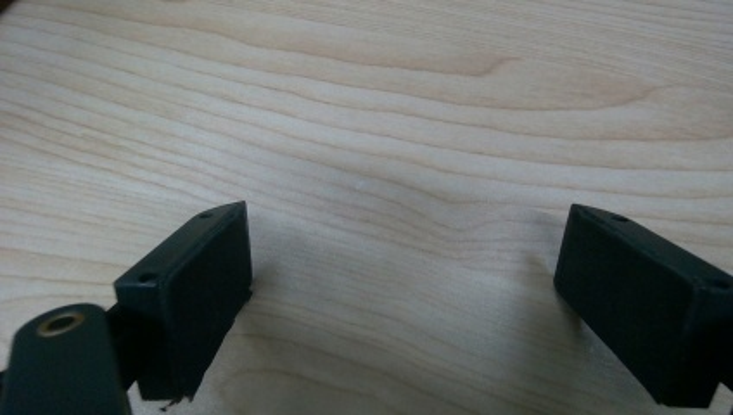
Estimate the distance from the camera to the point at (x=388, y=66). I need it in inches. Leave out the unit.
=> 5.4
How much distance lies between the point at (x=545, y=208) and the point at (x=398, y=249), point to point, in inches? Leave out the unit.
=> 1.8
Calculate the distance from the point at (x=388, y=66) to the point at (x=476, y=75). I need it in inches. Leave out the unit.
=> 1.3
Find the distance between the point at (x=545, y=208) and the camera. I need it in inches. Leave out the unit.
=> 4.4
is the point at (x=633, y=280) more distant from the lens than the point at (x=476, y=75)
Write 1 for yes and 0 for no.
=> 0
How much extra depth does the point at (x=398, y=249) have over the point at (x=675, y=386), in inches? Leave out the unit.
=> 1.7
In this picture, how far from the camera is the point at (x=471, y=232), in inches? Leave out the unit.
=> 4.2
